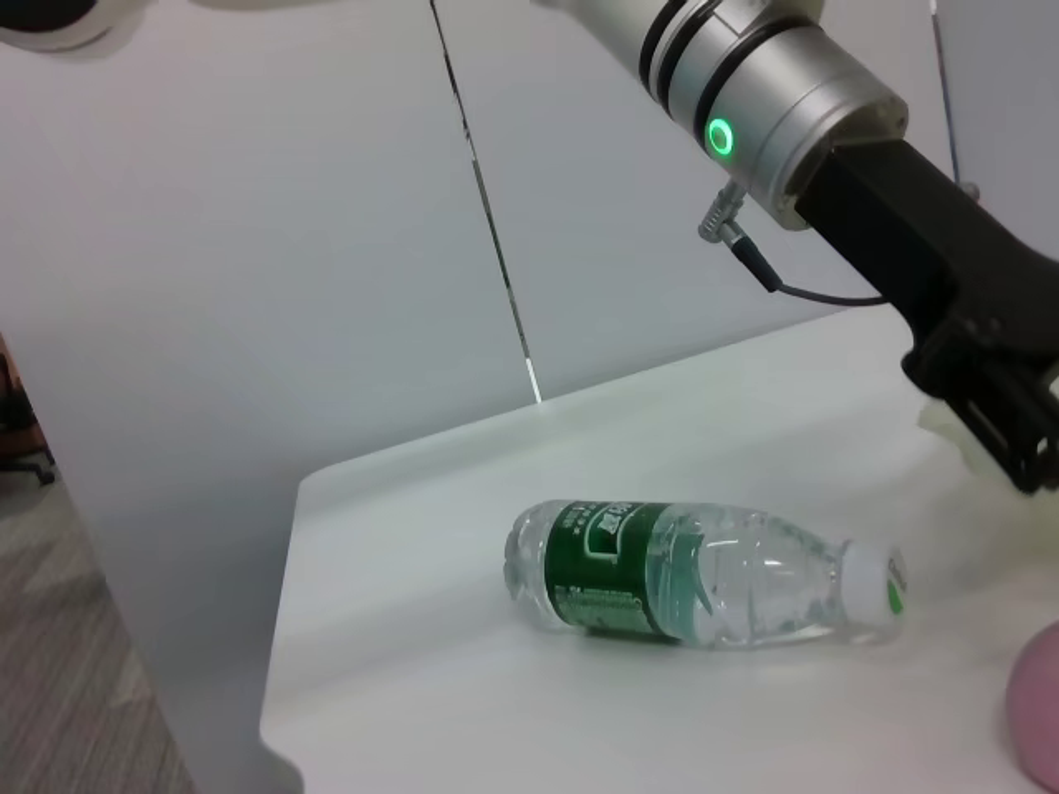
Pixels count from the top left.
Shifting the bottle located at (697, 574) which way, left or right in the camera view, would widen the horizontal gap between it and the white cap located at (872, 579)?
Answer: left
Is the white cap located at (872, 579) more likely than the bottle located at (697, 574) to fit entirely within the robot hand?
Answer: yes
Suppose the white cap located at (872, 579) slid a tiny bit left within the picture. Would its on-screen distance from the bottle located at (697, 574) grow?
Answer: no
